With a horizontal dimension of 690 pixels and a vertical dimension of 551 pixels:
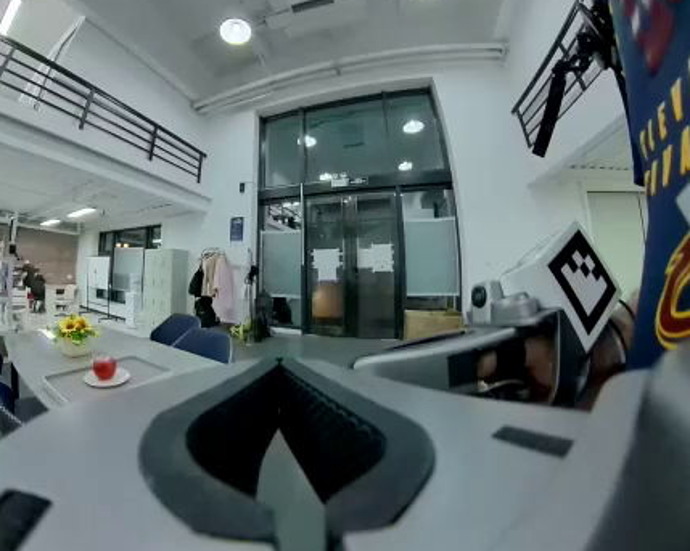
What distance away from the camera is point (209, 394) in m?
0.068

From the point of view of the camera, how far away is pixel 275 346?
3.543 metres

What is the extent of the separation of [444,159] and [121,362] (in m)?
4.793

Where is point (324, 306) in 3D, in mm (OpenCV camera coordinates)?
(-351, 536, 4260)

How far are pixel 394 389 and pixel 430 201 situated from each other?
4438mm

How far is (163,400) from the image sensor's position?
58 millimetres

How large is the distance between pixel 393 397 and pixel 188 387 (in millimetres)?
68

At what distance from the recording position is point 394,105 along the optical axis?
4049 mm

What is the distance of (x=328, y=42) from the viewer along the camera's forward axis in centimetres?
339.9

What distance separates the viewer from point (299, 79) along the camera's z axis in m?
3.599

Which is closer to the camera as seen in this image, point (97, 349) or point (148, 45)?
point (97, 349)

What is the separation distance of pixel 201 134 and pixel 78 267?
16.738 feet

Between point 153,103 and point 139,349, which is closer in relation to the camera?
point 139,349

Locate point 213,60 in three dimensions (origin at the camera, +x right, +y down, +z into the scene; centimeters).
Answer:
(-230.0, -418.0, 313.0)

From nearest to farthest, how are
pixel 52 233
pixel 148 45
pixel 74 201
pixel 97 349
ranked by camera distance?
pixel 97 349 < pixel 148 45 < pixel 74 201 < pixel 52 233

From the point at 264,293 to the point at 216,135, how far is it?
3.489m

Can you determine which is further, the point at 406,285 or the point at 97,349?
the point at 406,285

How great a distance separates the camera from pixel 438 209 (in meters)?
4.074

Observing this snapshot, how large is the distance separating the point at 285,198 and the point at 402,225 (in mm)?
2148

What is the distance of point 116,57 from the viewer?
173.2 centimetres

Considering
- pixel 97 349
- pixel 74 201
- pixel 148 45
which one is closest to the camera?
pixel 97 349

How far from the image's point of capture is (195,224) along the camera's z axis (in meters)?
4.135

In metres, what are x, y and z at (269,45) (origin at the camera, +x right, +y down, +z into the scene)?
(-1.126, -4.211, 3.161)
